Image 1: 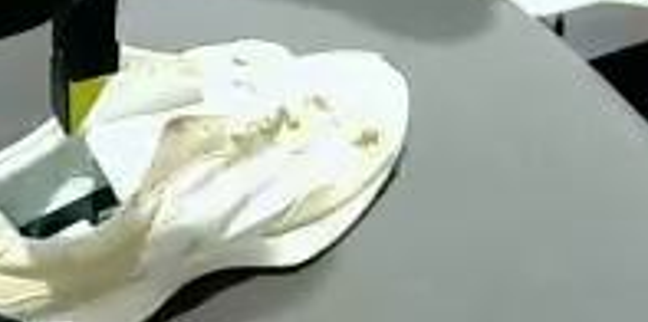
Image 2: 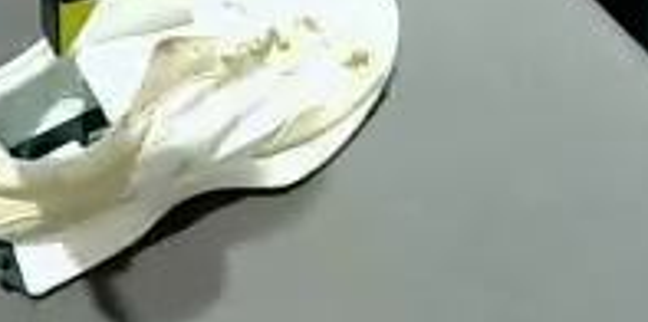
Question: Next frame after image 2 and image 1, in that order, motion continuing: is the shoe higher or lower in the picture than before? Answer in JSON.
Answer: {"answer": "lower"}

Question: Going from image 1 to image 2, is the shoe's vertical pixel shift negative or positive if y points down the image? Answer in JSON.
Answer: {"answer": "negative"}

